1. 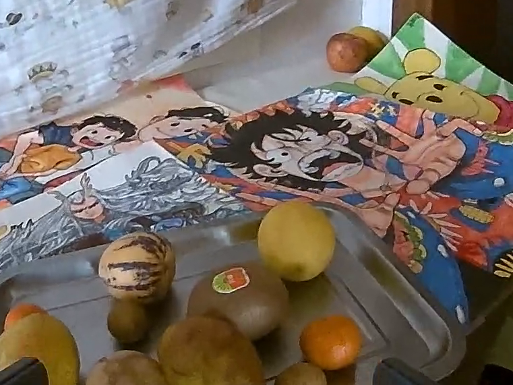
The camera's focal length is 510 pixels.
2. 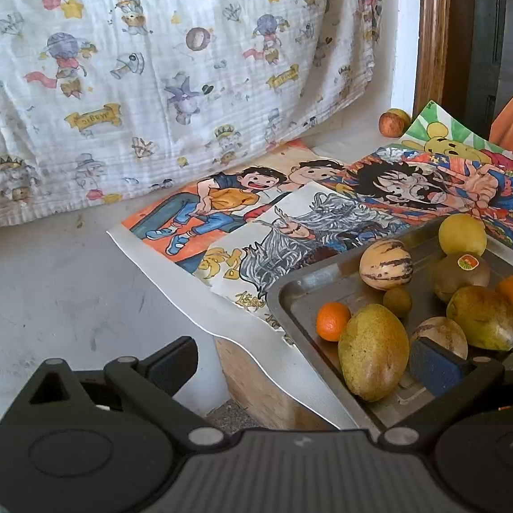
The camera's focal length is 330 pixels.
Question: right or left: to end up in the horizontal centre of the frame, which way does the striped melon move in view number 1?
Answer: right

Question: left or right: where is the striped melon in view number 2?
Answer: right

